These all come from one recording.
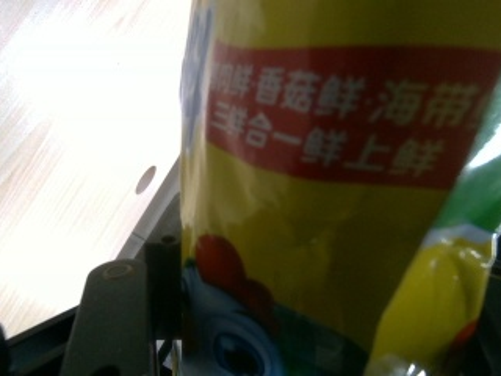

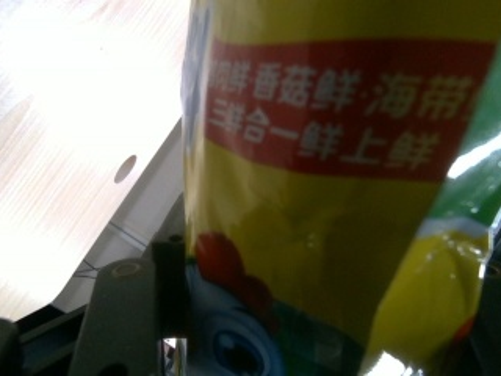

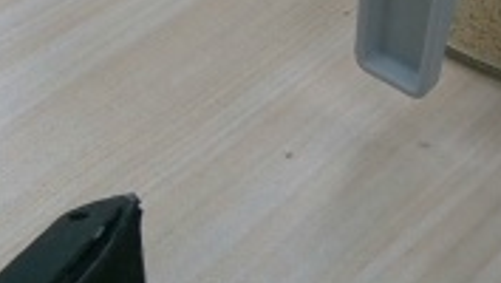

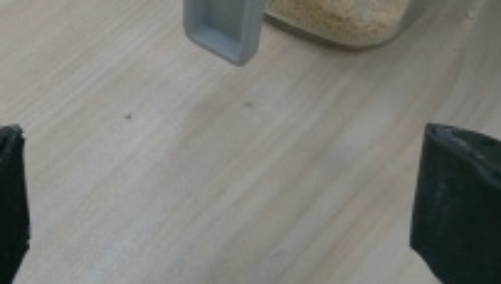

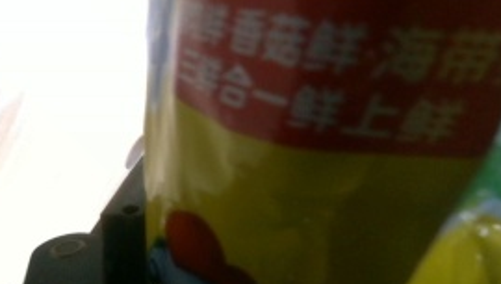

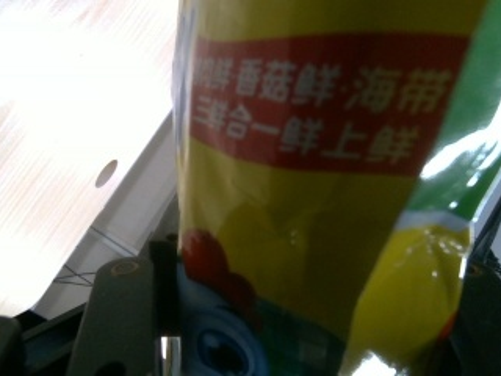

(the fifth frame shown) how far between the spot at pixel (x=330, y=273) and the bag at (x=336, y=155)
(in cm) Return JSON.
{"value_cm": 1.7}
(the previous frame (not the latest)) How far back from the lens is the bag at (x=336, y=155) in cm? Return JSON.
{"value_cm": 5.0}
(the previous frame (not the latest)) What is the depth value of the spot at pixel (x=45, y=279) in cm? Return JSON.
{"value_cm": 6.6}
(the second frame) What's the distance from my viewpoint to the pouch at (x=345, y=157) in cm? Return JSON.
{"value_cm": 5.2}
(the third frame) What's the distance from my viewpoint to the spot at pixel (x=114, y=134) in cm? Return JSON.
{"value_cm": 18.8}
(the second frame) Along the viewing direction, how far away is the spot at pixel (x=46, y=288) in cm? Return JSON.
{"value_cm": 50.3}
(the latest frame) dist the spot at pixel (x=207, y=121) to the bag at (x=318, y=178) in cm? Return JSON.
{"value_cm": 2.3}
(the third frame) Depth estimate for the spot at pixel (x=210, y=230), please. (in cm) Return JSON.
{"value_cm": 16.3}
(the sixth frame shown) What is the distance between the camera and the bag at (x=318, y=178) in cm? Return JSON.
{"value_cm": 5.5}
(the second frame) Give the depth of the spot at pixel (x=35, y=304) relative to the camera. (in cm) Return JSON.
{"value_cm": 49.4}
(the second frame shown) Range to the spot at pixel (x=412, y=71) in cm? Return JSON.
{"value_cm": 4.6}
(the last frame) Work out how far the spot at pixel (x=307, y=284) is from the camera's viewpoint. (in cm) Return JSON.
{"value_cm": 5.9}
